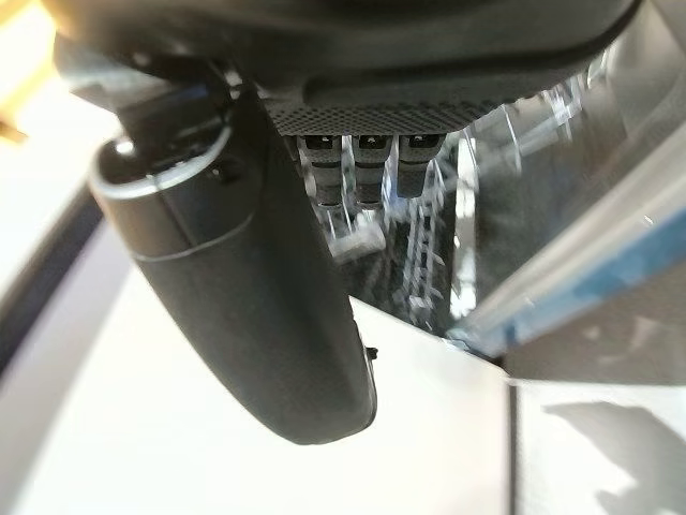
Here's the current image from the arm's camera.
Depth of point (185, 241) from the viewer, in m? ~0.05 metres.
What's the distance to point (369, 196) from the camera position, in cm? ~19 centimetres.
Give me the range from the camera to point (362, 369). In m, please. ~0.09 metres.
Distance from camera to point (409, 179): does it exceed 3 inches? Yes.
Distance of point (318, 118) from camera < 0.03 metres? No.
